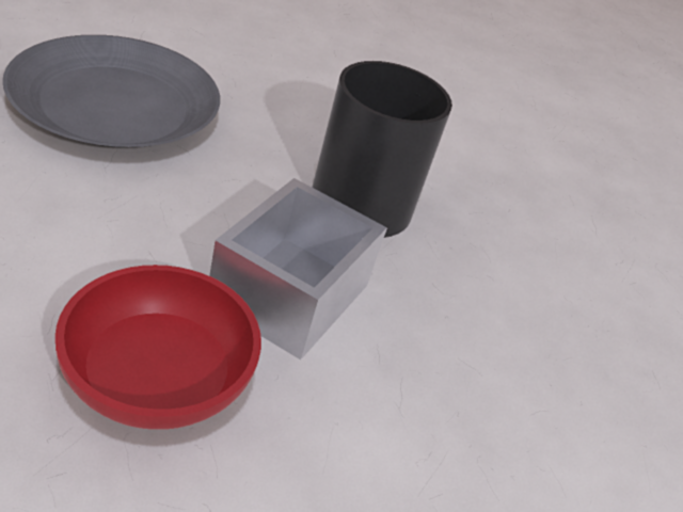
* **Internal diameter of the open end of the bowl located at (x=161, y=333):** 0.087 m
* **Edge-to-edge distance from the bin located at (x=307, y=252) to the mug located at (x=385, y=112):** 0.033 m
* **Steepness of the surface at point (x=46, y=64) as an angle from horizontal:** 33 degrees
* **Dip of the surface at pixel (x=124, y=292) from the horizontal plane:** 67 degrees
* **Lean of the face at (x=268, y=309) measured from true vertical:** 0 degrees
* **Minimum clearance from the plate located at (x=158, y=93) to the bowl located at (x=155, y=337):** 0.121 m
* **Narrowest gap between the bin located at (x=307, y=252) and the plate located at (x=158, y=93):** 0.094 m
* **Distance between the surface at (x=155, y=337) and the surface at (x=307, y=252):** 0.115 m
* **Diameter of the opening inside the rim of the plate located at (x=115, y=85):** 0.138 m
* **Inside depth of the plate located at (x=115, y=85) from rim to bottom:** 0.014 m
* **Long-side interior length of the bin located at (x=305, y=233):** 0.065 m
